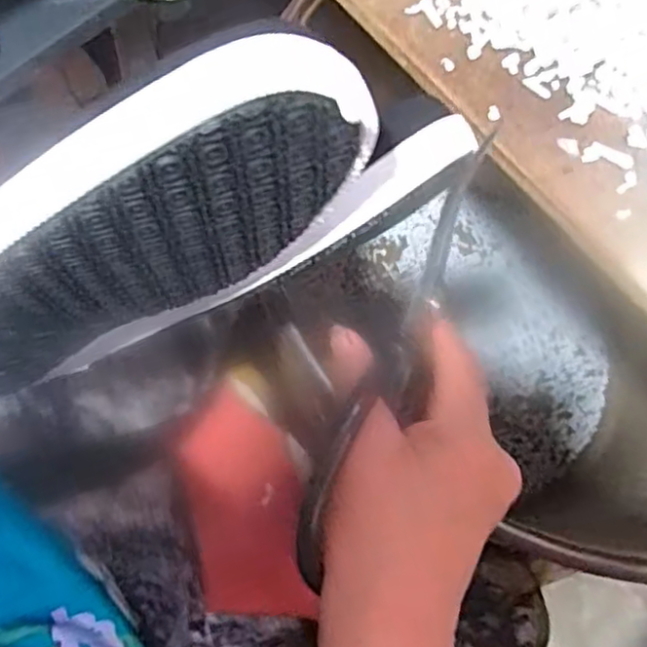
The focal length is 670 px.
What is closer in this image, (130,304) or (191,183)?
(191,183)

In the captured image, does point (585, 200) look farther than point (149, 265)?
Yes

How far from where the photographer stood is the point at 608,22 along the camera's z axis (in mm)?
437

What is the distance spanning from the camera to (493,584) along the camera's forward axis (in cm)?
51.5

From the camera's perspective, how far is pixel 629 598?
0.95 metres

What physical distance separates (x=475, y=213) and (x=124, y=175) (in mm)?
938

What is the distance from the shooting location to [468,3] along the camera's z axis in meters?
0.45

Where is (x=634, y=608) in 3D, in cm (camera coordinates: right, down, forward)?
(40.0, 36.6, 95.1)

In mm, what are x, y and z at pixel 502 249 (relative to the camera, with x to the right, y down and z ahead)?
(268, -118, 1050)

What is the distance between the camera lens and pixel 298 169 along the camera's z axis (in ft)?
0.65

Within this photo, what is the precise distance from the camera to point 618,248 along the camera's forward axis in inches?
16.21

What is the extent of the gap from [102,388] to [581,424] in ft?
2.49

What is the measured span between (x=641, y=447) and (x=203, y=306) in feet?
2.35

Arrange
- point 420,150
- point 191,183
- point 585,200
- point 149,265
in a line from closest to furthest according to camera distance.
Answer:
point 191,183
point 149,265
point 420,150
point 585,200

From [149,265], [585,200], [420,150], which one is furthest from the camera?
[585,200]

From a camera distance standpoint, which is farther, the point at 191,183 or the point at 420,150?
the point at 420,150

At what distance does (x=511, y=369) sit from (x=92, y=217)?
88.6 centimetres

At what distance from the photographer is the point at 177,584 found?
1.540 feet

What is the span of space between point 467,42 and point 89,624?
40.0cm

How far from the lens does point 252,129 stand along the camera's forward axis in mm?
176

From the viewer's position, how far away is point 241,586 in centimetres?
48.3

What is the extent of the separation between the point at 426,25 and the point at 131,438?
0.34 metres

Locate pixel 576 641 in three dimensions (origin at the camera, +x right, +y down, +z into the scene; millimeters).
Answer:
(329, 416, 961)
